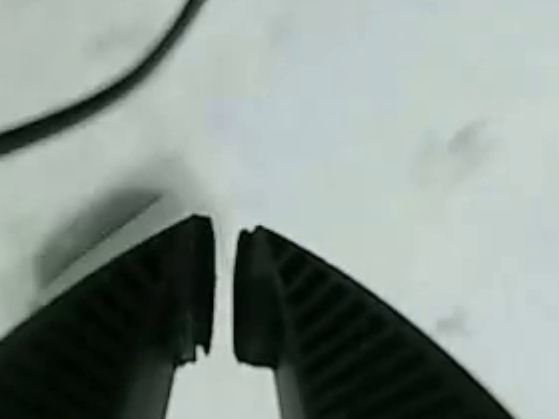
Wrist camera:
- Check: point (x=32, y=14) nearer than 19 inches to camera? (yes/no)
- Yes
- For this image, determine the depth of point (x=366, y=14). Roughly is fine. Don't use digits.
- Ten inches
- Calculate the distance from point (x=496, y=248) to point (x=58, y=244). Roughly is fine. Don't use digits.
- Five inches
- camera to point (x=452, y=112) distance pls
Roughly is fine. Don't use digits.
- Eleven inches
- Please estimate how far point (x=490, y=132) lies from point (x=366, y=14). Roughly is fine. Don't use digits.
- Two inches
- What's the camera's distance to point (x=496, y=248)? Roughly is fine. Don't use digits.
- Eleven inches
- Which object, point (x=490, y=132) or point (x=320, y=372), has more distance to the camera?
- Point (x=490, y=132)
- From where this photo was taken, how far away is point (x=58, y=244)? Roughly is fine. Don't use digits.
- Ten inches
